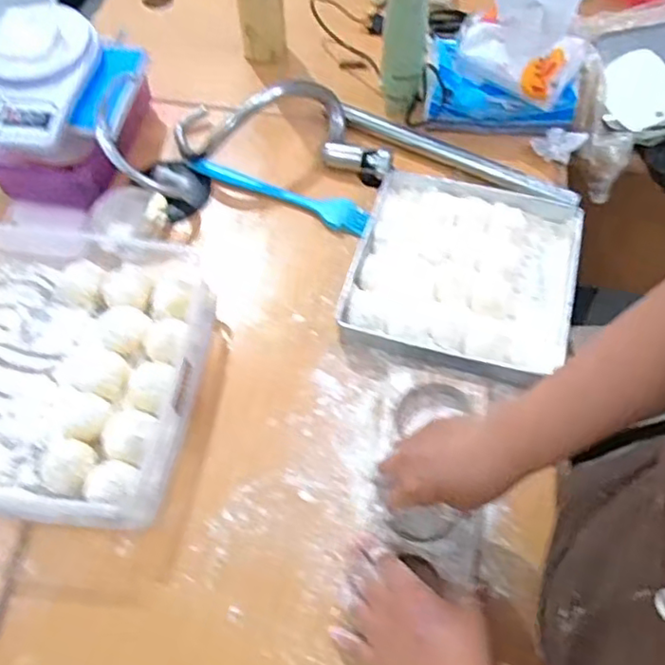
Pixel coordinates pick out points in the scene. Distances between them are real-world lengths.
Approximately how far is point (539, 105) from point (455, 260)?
0.243 m

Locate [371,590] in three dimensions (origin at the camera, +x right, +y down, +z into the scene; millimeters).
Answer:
(30, 201, 471)

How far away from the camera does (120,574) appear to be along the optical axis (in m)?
0.530

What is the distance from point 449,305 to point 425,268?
4.9 centimetres

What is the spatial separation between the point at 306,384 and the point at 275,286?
0.414ft

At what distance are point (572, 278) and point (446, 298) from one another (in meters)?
0.131

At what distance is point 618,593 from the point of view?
0.326m

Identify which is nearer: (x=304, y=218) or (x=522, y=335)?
(x=522, y=335)

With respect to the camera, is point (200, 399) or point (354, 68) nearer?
point (200, 399)

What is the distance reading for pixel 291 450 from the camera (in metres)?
0.583

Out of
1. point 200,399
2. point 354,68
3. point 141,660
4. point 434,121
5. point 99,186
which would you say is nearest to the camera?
point 141,660

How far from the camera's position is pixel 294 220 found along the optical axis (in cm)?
73.1

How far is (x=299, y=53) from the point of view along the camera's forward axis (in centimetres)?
87.4

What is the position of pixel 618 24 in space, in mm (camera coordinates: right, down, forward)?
(386, -415, 828)

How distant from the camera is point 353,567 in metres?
0.490

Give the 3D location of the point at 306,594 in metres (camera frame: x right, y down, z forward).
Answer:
(-0.022, 0.223, 0.515)

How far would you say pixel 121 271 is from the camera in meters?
0.656

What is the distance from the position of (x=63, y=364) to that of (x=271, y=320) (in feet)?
0.715

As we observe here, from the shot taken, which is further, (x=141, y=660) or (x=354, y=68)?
(x=354, y=68)

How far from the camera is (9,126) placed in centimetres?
64.3

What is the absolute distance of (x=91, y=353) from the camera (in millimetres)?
624

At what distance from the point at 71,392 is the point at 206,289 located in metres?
0.172

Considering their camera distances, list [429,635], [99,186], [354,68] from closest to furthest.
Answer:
[429,635] < [99,186] < [354,68]
